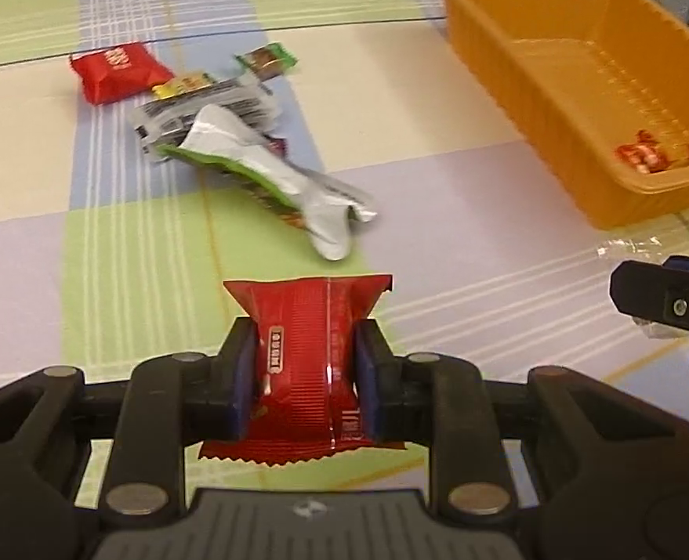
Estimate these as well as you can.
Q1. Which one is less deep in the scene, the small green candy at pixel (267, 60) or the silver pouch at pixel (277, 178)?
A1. The silver pouch

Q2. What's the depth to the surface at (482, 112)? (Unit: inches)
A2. 15.5 in

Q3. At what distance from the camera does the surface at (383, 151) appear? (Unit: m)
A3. 0.355 m

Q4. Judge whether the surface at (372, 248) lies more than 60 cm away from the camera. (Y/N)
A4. N

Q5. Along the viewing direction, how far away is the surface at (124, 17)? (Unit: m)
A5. 0.426 m

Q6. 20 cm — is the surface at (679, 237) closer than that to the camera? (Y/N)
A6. N

